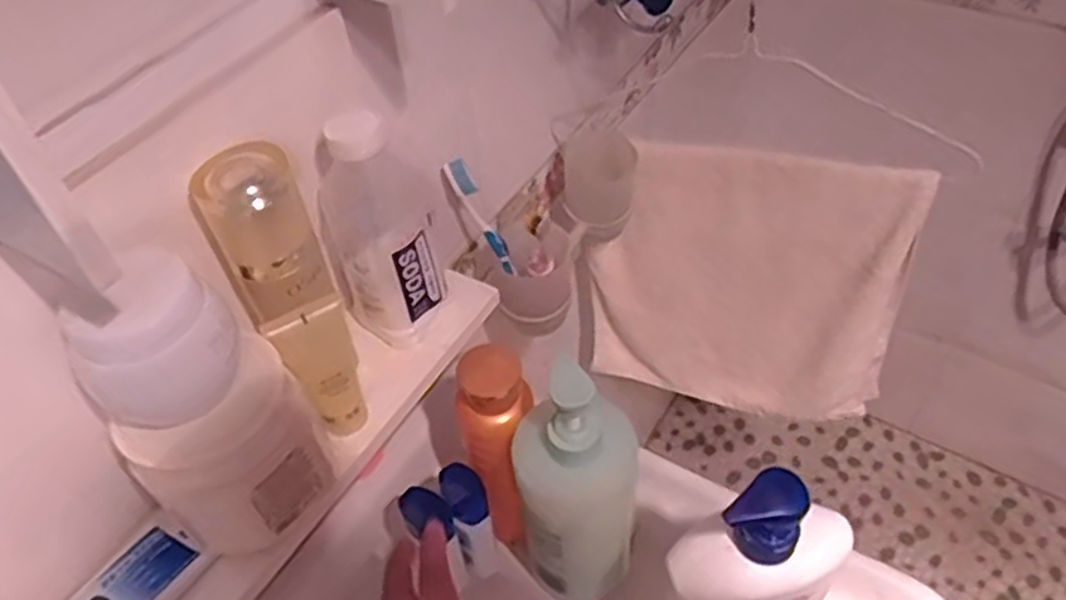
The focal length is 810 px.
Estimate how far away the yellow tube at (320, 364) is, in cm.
47.8
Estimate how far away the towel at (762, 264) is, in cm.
84.7
